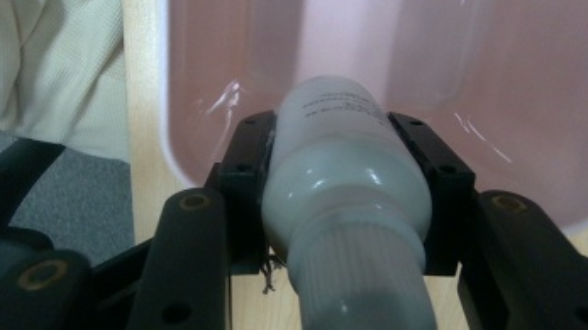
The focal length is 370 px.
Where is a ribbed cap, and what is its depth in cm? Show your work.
Position in the image: (356, 258)
Edge pixels: (290, 271), (421, 271)
Apparent size = 421 − 290 = 131 px
Physical size ≈ 2.1 cm
Depth = focal length × physical size / apparent size = 370 × 2.1 / 131 = 5.9 cm
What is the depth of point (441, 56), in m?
0.230
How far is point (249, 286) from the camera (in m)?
0.305
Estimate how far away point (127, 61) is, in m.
0.240
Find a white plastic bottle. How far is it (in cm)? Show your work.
Position in the image: (346, 195)
Edge pixels: (262, 206), (428, 200)
Apparent size = √((428 − 262)² + (206 − 200)²) = 166 px
Physical size ≈ 3.3 cm
Depth = focal length × physical size / apparent size = 370 × 3.3 / 166 = 7.4 cm
